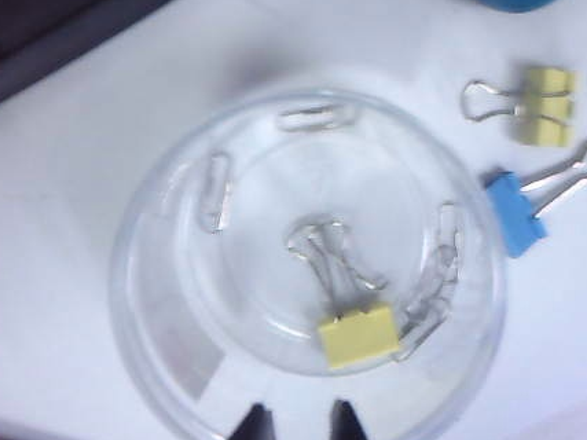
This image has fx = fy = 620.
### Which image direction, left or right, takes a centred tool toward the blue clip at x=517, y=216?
Right.

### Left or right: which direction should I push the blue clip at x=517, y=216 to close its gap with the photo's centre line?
Left.

